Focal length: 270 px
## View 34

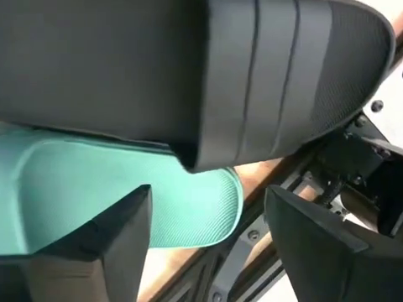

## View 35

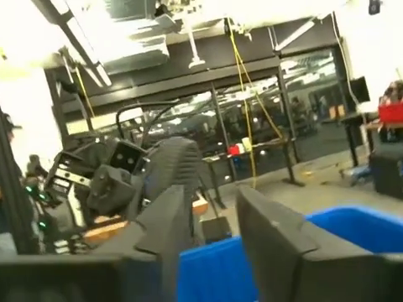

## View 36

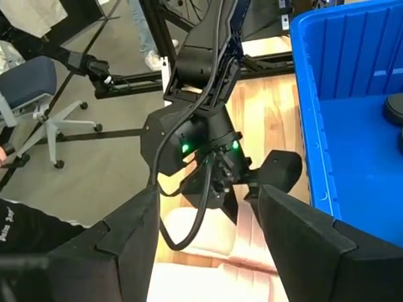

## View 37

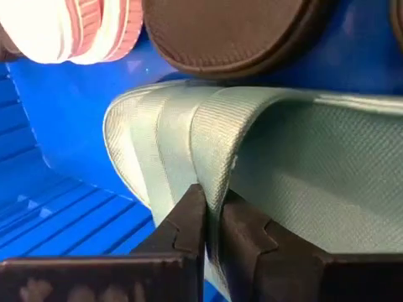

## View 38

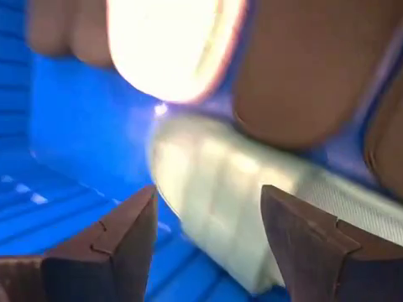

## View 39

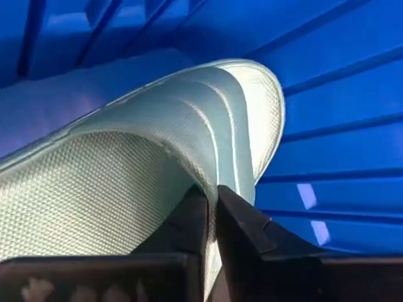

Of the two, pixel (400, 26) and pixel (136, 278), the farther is pixel (400, 26).
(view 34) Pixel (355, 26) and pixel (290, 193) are 13.0 cm apart.
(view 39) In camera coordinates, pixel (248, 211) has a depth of 8.1 cm.
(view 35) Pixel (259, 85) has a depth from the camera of 543.4 cm.
